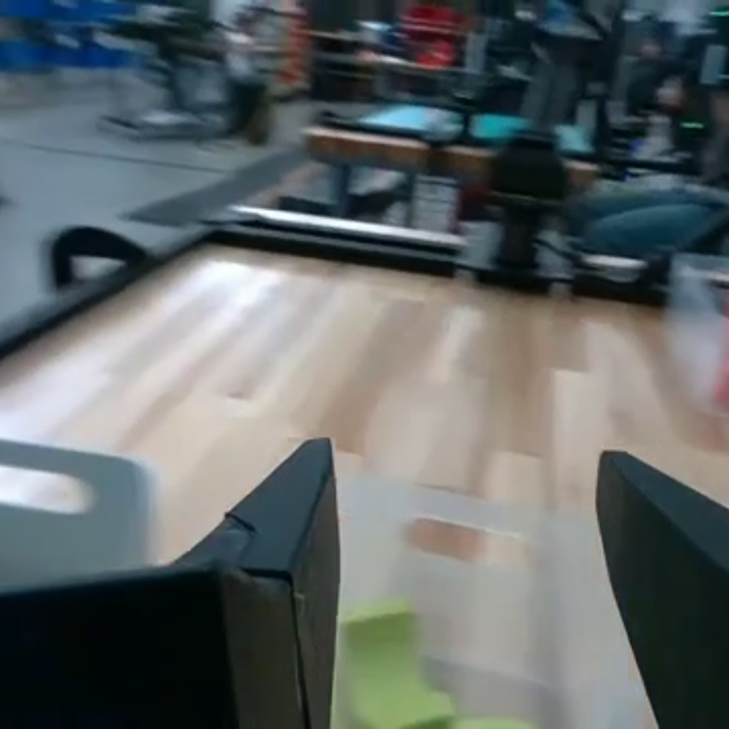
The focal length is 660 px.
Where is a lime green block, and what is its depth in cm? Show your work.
Position in the image: (393, 669)
Endpoints: (349, 692), (420, 662)
Span in the image = sqrt((420 - 349)**2 + (692 - 662)**2) = 77 px
Actual span ~ 3.0 cm
Distance = focal length * actual span / span in the image = 660 * 3.0 / 77 = 25.7 cm
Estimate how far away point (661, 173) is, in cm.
219.8
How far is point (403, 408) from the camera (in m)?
0.488
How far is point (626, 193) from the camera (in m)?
2.157
